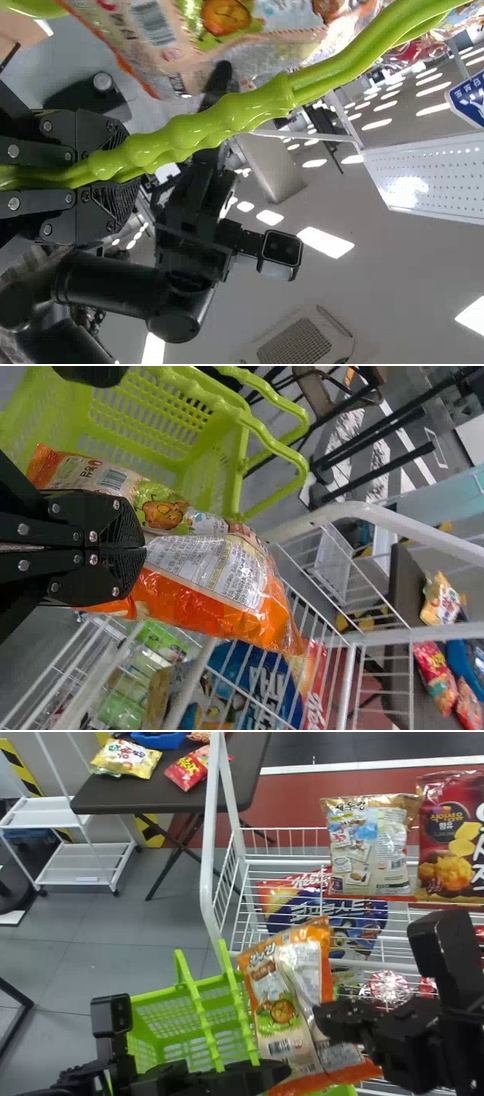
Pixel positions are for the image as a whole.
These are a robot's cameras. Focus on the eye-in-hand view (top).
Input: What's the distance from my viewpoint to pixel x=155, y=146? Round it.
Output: That's 5 in.
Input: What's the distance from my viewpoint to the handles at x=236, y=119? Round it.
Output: That's 5 in.
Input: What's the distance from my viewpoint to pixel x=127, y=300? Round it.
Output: That's 16 in.
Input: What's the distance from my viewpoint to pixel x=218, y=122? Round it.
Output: That's 5 in.
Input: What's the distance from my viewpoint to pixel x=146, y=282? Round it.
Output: That's 16 in.
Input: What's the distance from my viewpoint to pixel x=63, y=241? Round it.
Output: That's 5 in.
